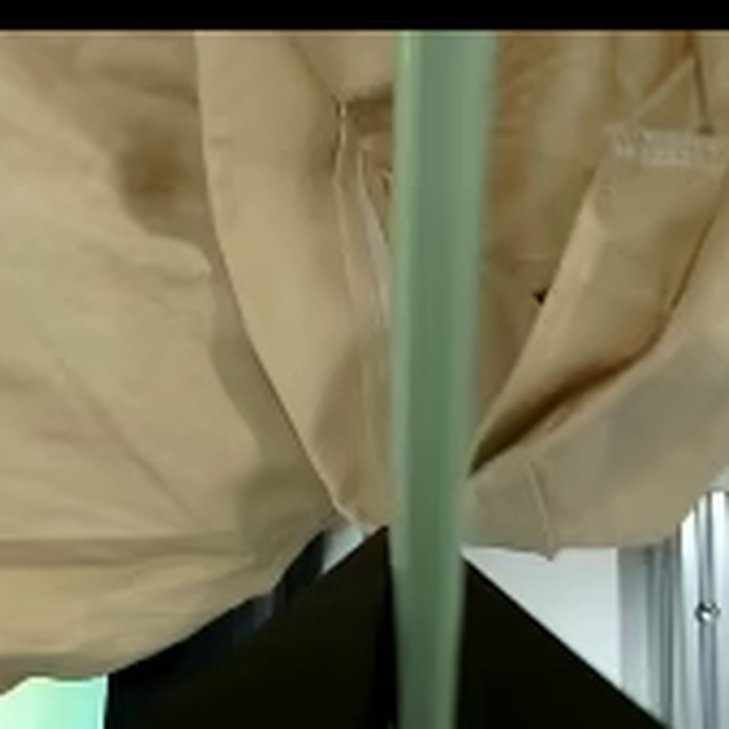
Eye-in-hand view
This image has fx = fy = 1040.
Less than 5 in from the camera: is that where pixel (105, 692) is? no
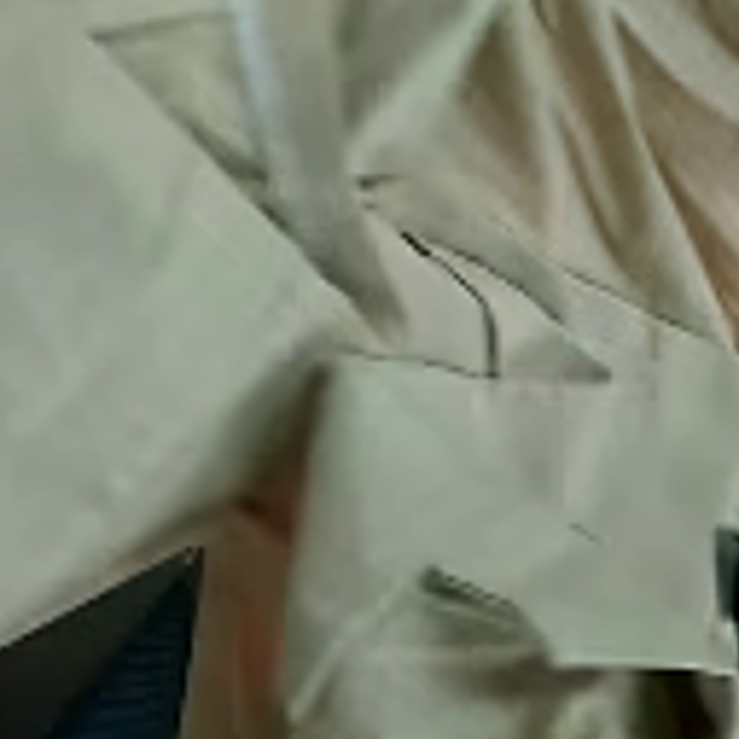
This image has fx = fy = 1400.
Less than 6.6 in from the camera: is that where pixel (410, 107) is? no
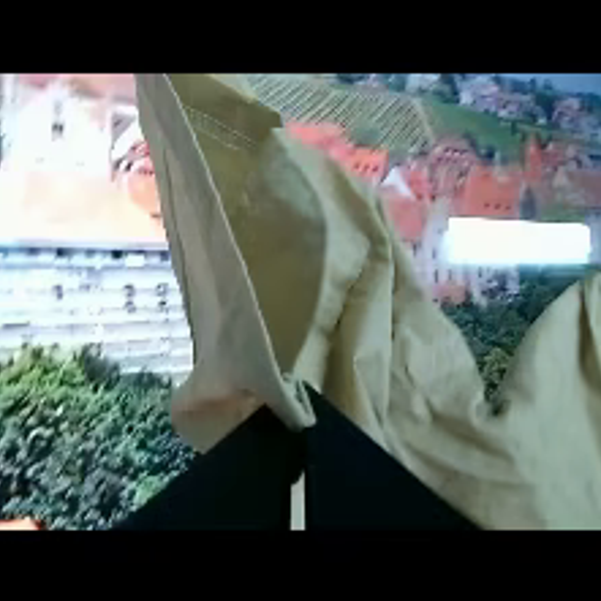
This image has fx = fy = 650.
Less than 36 in from the camera: is that where pixel (422, 148) is? yes
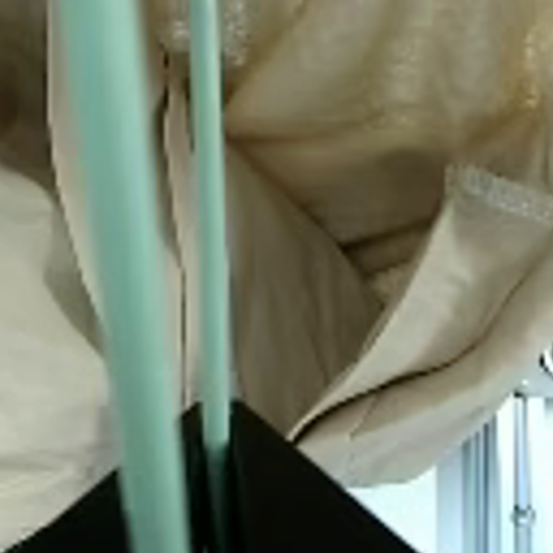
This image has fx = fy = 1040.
Less than 30 in from the camera: is that where pixel (330, 339) is? yes
